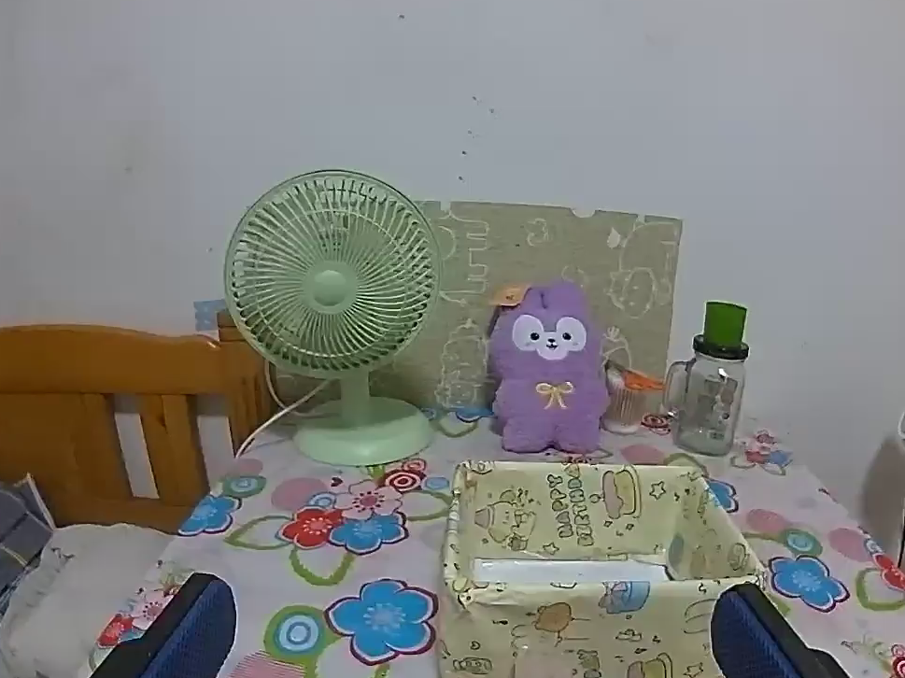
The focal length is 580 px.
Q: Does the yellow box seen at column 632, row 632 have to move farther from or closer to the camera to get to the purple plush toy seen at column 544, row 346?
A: farther
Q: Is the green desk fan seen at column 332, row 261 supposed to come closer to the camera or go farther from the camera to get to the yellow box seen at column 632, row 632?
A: closer
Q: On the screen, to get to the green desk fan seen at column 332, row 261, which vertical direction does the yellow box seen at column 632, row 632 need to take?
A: up
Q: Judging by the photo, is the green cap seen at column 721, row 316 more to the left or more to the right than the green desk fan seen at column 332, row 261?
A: right
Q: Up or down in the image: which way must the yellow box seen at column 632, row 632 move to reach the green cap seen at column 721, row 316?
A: up
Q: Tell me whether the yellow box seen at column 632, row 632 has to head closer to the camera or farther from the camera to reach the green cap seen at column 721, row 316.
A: farther
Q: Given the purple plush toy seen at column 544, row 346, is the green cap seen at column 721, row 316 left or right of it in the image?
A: right
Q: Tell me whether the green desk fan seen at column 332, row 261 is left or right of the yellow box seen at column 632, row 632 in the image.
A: left
